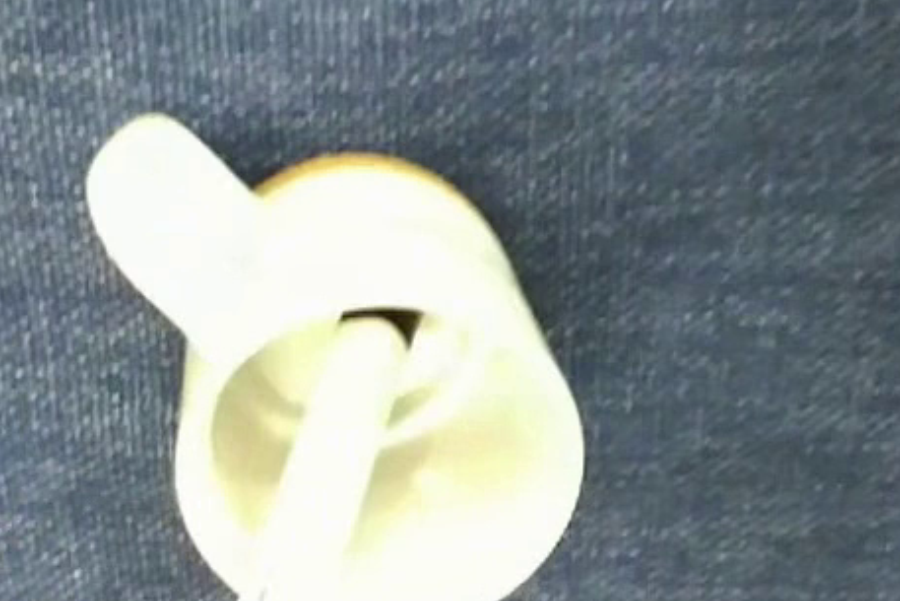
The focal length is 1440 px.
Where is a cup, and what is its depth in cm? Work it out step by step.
Location: (392, 249)
Edges: (177, 432), (544, 341)
Size in the image = sqrt((544 - 177)^2 + (432 - 341)^2) = 378 px
Physical size ≈ 8.0 cm
Distance from the camera = focal length * physical size / size in the image = 1440 * 8.0 / 378 = 30.5 cm
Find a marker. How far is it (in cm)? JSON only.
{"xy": [314, 513], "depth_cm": 32.4}
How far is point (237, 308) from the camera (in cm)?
30.8
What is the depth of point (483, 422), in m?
0.356
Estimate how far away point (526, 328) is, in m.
0.309
